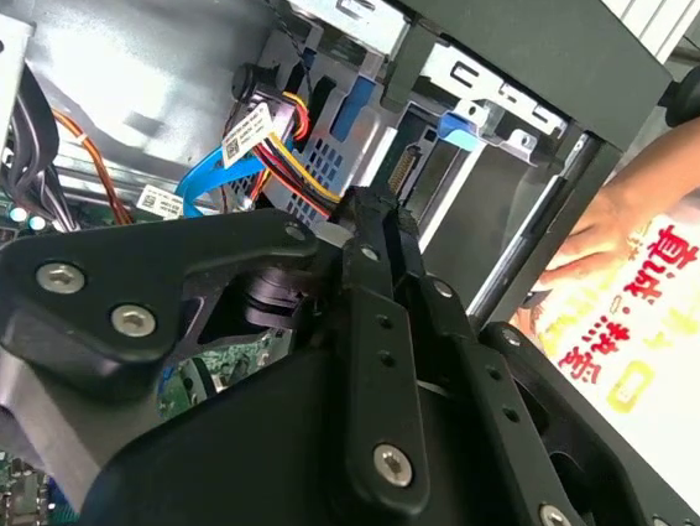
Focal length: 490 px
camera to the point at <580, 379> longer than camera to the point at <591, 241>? Yes.
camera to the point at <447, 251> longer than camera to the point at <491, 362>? Yes.
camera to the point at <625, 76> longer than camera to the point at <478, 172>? No.
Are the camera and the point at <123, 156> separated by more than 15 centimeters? Yes.
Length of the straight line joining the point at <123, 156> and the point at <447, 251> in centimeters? Approx. 19.5 centimeters.
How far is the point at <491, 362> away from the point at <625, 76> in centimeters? Approx. 15.2 centimeters.
